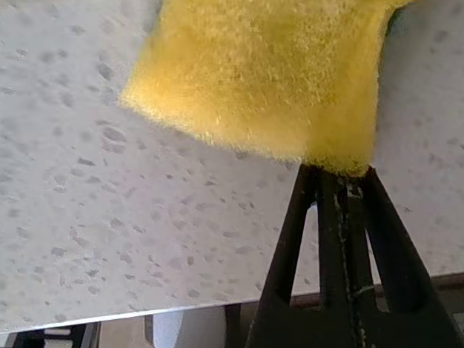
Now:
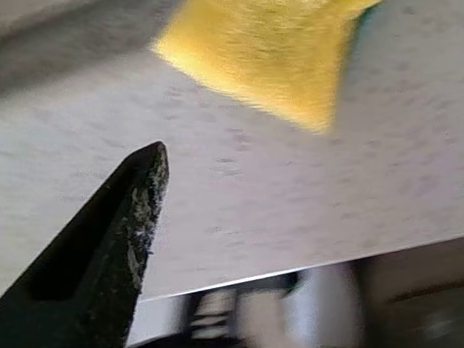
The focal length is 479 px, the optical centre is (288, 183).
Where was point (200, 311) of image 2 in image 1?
hidden
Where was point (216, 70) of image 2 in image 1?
moved
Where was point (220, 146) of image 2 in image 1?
[79, 141]
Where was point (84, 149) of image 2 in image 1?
out of view
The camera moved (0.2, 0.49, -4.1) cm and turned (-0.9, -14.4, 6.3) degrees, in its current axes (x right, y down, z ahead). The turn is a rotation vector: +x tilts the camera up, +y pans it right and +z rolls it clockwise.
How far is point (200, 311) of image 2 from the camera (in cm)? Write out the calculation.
Match in image 1: hidden, so can't triangulate
Depth ≈ 96.0 cm
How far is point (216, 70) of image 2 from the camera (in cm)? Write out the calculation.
Match in image 1: it moved, so can't triangulate
Depth ≈ 14.1 cm
